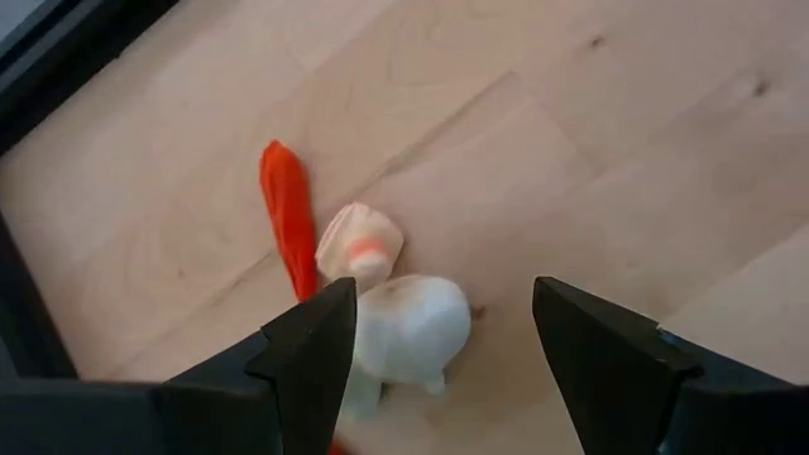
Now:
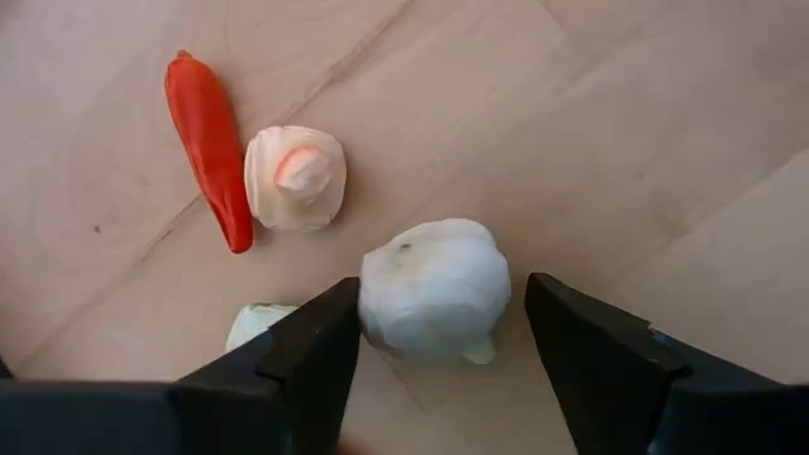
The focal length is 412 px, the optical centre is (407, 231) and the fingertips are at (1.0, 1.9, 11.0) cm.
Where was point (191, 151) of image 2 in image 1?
[275, 220]
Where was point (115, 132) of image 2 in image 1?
[209, 197]
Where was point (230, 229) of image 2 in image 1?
[299, 283]
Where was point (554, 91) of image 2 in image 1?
[565, 191]
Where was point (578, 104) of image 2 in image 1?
[585, 202]
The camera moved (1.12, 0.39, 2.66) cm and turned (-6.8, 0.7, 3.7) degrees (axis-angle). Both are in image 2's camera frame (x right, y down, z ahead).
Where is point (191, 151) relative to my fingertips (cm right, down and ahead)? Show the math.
Match in image 1: (275, 220)
Lens distortion: small
With the camera's turn undone = (275, 220) rotated by (6.8, -0.7, -3.7) degrees = (266, 179)
Parallax in x = 266 - 191 = 75 px
Pixels from centre = 266 - 407 = -141 px
Depth = (focal length · move right - pixels from centre · move ahead) / parallax = (412 · 1.12 - (-141) · 2.66) / 75 = (461.44 - (-375.06)) / 75 = 836.5 / 75 = 11.2 cm
Right of the camera = (x - centre x) · depth / focal length = (191 - 407) · 11.2 / 412 = -5.9 cm
Down from the camera = (y - centre y) · depth / focal length = (151 - 231) · 11.2 / 412 = -2.2 cm
Offset = (right, down, depth) - fingertips = (-5.9, -2.2, 11.2) - (1.0, 1.9, 11.0) = (-6.9, -4.1, 0.2) cm
Would the fingertips close on that exact spot? no
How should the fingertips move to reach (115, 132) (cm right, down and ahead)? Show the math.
Match in image 1: (209, 197)
Lens distortion: small
With the camera's turn undone = (209, 197) rotated by (6.8, -0.7, -3.7) degrees = (196, 160)
Parallax in x = 196 - 115 = 81 px
Pixels from centre = 196 - 407 = -211 px
Depth = (focal length · move right - pixels from centre · move ahead) / parallax = (412 · 1.12 - (-211) · 2.66) / 81 = (461.44 - (-561.26)) / 81 = 1022.7 / 81 = 12.6 cm
Right of the camera ≈ -9.1 cm
Down from the camera ≈ -3.1 cm
Offset = (right, down, depth) - fingertips = (-9.1, -3.1, 12.6) - (1.0, 1.9, 11.0) = (-10.1, -5.0, 1.6) cm
Would the fingertips close on that exact spot? no
